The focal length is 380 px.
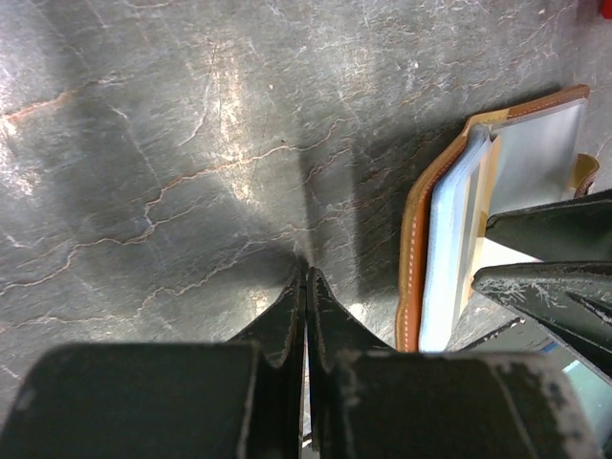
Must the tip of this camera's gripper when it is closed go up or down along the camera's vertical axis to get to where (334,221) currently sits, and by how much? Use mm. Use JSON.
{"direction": "up", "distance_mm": 23}

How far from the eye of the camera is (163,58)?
97 mm

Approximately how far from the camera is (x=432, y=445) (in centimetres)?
2.9

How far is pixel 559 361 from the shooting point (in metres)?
0.358

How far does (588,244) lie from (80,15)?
0.208 metres

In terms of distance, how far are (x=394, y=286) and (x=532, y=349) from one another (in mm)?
209

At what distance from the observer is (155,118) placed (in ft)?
0.334

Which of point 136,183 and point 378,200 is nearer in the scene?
point 136,183

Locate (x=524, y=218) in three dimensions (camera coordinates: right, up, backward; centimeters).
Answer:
(10.2, 0.6, -17.9)

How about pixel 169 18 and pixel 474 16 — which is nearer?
pixel 169 18

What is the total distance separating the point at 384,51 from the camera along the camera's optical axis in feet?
0.420

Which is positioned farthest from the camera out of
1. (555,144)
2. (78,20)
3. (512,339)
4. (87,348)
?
(512,339)

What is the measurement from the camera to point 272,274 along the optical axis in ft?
0.474

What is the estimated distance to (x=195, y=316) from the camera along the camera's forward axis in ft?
0.443

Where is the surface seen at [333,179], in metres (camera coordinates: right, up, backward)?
(0.008, 0.019, -0.140)

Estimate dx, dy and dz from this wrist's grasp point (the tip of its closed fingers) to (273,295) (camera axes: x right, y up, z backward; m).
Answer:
(-0.013, -0.006, 0.000)

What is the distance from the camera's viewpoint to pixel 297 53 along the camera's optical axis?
114 mm

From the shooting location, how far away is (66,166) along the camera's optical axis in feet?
0.315

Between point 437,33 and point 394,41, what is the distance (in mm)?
20

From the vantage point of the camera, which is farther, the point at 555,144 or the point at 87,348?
the point at 555,144

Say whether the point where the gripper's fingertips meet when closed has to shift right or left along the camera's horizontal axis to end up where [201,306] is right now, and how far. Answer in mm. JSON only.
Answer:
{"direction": "left", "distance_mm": 38}

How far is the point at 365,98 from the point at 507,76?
0.077m

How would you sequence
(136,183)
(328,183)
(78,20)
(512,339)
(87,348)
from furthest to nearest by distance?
(512,339)
(328,183)
(136,183)
(78,20)
(87,348)

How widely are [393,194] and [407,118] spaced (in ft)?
0.104

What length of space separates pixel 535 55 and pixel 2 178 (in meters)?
0.202

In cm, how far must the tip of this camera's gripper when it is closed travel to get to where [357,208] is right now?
3.5

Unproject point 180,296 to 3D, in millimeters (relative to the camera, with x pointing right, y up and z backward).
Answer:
(-45, -23, -129)
